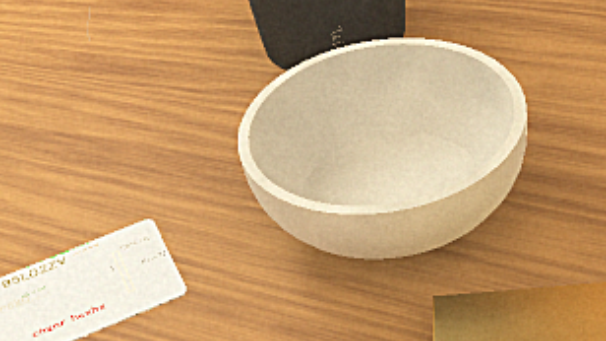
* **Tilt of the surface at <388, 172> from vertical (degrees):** 90
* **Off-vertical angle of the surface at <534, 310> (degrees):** 66
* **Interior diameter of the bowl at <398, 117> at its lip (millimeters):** 107
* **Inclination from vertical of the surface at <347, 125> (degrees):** 42
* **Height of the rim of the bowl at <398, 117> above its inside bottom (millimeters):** 37
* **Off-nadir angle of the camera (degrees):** 52
